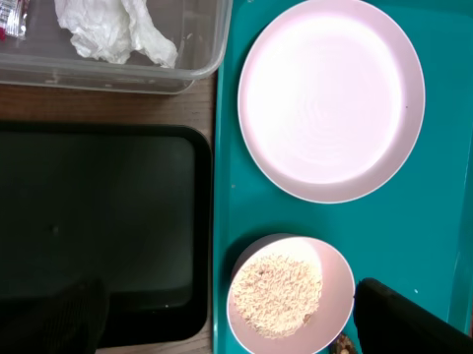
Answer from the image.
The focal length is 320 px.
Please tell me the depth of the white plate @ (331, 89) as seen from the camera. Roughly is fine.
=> Its depth is about 31 cm.
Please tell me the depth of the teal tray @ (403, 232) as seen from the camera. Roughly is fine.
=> Its depth is about 35 cm.
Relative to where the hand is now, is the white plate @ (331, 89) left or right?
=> Right for the white plate @ (331, 89).
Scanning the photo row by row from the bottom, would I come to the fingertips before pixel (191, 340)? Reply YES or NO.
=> NO.
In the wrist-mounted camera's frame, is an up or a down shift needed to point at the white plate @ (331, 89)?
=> Go up to aim at the white plate @ (331, 89).
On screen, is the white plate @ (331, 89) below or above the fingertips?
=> In the camera image, the white plate @ (331, 89) is above the fingertips.
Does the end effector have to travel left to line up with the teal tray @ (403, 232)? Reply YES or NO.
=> NO
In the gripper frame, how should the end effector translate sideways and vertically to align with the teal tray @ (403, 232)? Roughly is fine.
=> To center the teal tray @ (403, 232) on the tool axis, the gripper moves 19 cm to the right and 14 cm down.
